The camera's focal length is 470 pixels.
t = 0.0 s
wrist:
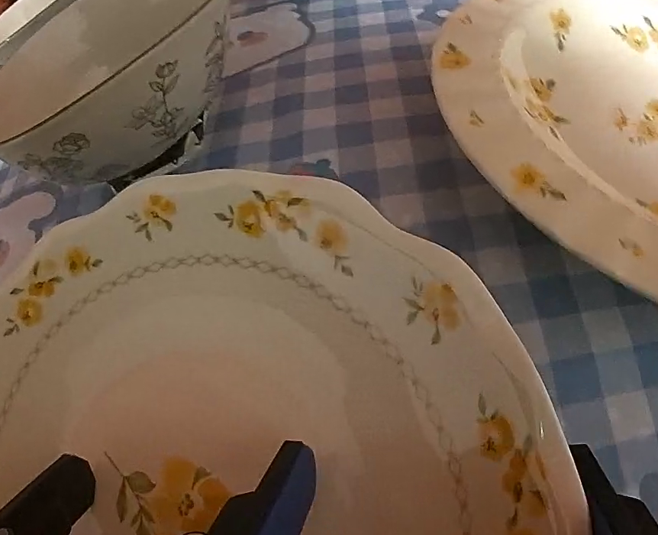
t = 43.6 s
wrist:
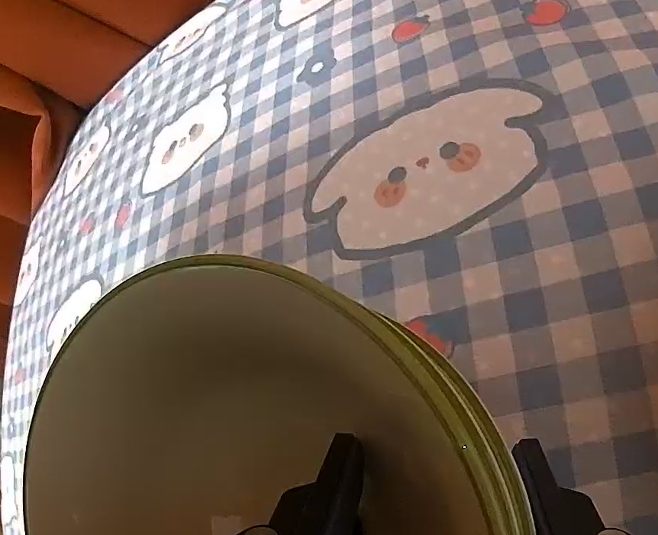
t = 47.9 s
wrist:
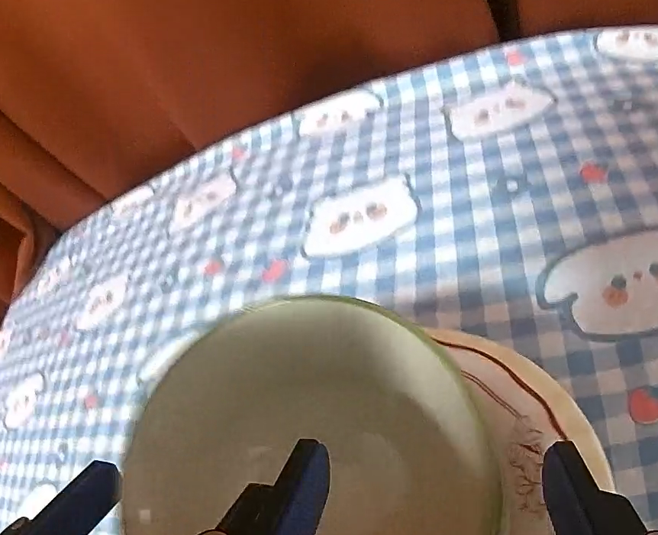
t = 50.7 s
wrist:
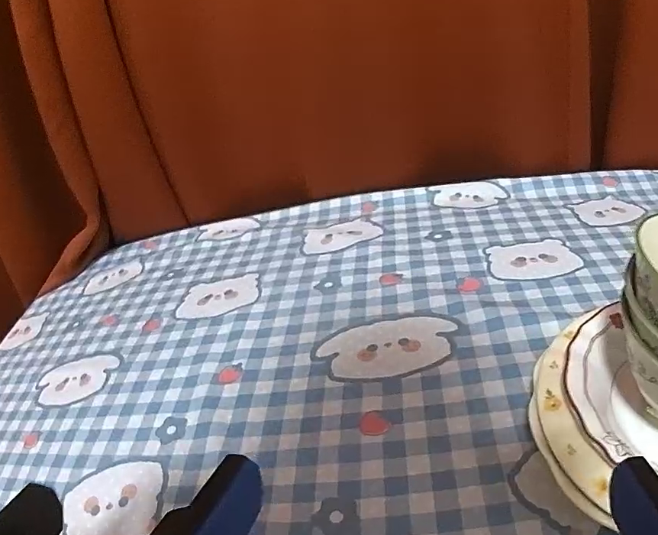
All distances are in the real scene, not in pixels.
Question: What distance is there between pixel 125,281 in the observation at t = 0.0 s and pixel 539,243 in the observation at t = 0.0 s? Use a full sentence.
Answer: Taking depth into account, pixel 125,281 in the observation at t = 0.0 s and pixel 539,243 in the observation at t = 0.0 s are 14.4 cm apart.

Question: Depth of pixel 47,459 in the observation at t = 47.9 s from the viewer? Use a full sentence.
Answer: Pixel 47,459 in the observation at t = 47.9 s sits 41.5 cm from the camera.

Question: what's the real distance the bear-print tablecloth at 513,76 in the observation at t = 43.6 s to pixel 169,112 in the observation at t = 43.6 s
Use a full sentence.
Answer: The bear-print tablecloth at 513,76 in the observation at t = 43.6 s and pixel 169,112 in the observation at t = 43.6 s are 30.6 cm apart.

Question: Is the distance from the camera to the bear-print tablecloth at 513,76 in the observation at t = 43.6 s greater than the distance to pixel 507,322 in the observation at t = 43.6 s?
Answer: Yes

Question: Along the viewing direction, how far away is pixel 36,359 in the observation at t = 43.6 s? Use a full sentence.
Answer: The estimated depth of pixel 36,359 in the observation at t = 43.6 s from the camera is 41.9 cm.

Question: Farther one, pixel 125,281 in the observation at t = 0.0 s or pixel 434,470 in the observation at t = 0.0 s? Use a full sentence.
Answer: When pixel 125,281 in the observation at t = 0.0 s and pixel 434,470 in the observation at t = 0.0 s are compared by camera distance, the farther is pixel 125,281 in the observation at t = 0.0 s.

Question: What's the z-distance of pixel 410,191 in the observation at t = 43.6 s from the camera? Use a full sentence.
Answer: Pixel 410,191 in the observation at t = 43.6 s is at a depth of 20.8 cm.

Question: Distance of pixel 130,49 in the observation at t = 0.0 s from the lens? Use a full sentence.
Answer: The camera is separated from pixel 130,49 in the observation at t = 0.0 s by 21.0 cm.

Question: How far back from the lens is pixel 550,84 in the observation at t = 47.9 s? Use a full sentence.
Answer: Pixel 550,84 in the observation at t = 47.9 s appears at a camera distance of 39.8 cm.

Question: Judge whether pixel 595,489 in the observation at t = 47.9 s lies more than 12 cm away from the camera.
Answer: No

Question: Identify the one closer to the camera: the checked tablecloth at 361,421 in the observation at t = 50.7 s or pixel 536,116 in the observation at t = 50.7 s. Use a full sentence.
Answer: In the comparison between the checked tablecloth at 361,421 in the observation at t = 50.7 s and pixel 536,116 in the observation at t = 50.7 s, the closer to the camera is the checked tablecloth at 361,421 in the observation at t = 50.7 s.

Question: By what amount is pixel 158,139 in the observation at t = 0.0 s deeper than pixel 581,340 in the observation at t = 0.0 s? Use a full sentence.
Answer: Pixel 158,139 in the observation at t = 0.0 s is more remote from the camera than pixel 581,340 in the observation at t = 0.0 s by 4.4 cm.

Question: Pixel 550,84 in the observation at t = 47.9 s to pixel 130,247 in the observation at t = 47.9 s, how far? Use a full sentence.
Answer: The Euclidean distance from pixel 550,84 in the observation at t = 47.9 s to pixel 130,247 in the observation at t = 47.9 s measures 52.0 cm.

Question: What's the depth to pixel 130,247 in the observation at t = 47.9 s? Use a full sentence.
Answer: Along the camera's viewing axis, pixel 130,247 in the observation at t = 47.9 s is 57.5 cm out.

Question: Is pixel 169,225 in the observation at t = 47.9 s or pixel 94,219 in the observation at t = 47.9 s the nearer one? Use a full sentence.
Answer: Looking at pixel 169,225 in the observation at t = 47.9 s and pixel 94,219 in the observation at t = 47.9 s, what sits nearer the lens is pixel 169,225 in the observation at t = 47.9 s.

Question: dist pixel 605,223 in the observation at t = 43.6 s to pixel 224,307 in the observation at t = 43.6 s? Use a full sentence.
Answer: Between pixel 605,223 in the observation at t = 43.6 s and pixel 224,307 in the observation at t = 43.6 s, the distance is 13.5 cm.

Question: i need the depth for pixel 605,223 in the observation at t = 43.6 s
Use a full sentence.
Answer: Pixel 605,223 in the observation at t = 43.6 s appears at a camera distance of 15.2 cm.

